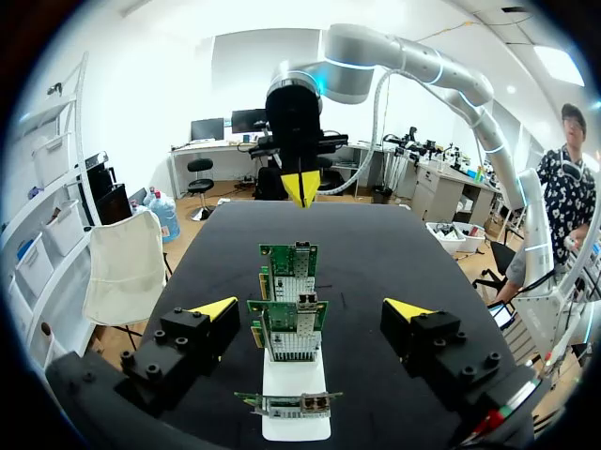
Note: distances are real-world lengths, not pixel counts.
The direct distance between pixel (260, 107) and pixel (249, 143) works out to 0.80 metres.
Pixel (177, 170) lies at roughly 2.28 metres from the camera.
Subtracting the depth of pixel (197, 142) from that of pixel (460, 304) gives -2.14 metres.
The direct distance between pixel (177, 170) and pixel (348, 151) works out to 2.48 metres.
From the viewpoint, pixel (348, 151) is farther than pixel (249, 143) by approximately 0.42 metres.
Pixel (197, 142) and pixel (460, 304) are 3.29 metres apart.
